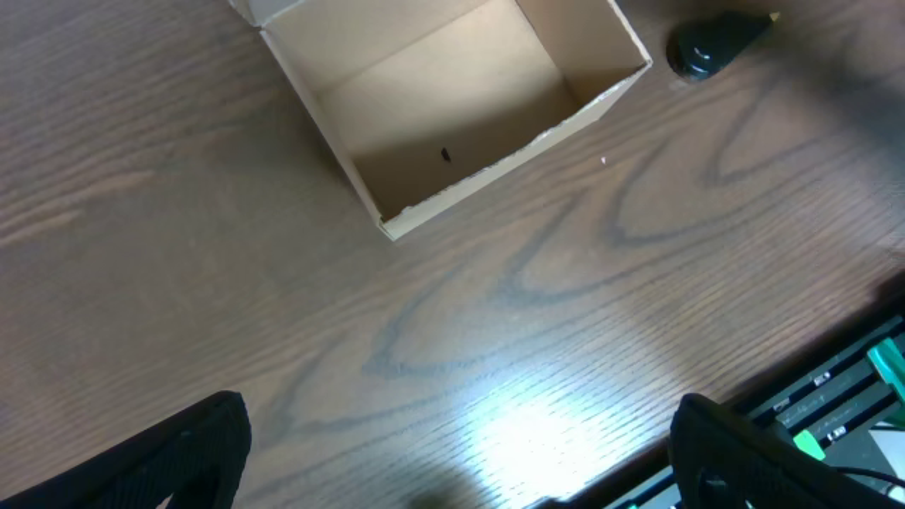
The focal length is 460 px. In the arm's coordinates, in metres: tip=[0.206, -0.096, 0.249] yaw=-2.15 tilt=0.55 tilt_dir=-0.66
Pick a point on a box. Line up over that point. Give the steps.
Box: at (447, 85)
Spot straight below the gripper: (436, 331)
Error right in the image ≈ 0.006 m
Error up in the image ≈ 0.195 m
Image right, in the arm's axes = (cos(yaw), sin(yaw)) = (cos(-2.15), sin(-2.15)) = (-0.547, -0.837)
Image up, in the arm's axes = (-sin(yaw), cos(yaw)) = (0.837, -0.547)
Move = error right · image right + error up · image up = 0.006 · (-0.547, -0.837) + 0.195 · (0.837, -0.547) = (0.160, -0.112) m
Goal = tip + move = (0.206, -0.096) + (0.160, -0.112) = (0.366, -0.208) m
Distance to move = √(0.160² + (-0.112)²) = 0.195 m
Already lined up (within 0.02 m)? 0.195 ≥ 0.02, so no
